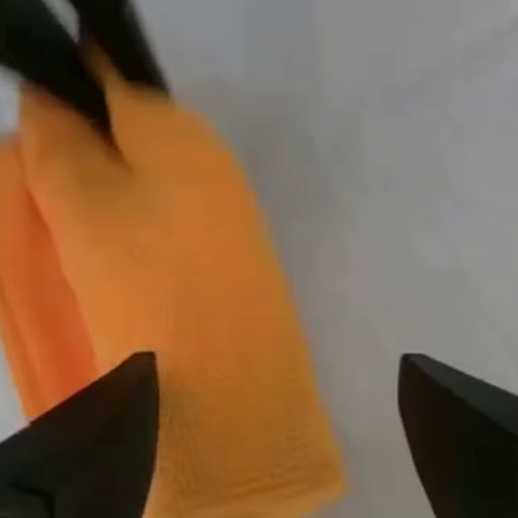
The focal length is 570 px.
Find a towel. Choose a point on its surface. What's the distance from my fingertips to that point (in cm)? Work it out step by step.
Where the fingertips would meet: pixel (286, 388), depth ≈ 11.0 cm
Towel: pixel (118, 238), depth ≈ 15.3 cm
Ahead = object depth - fingertip depth = 15.3 - 11.0 = 4.3 cm
Right of the fingertips ≈ -4.2 cm
Down from the fingertips ≈ -3.3 cm
Total distance = sqrt(ahead^2 + right^2 + down^2) = sqrt(4.3^2 + (-4.2)^2 + (-3.3)^2) = 6.9 cm
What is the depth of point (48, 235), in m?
0.174
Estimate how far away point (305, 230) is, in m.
0.180
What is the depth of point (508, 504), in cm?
7.2
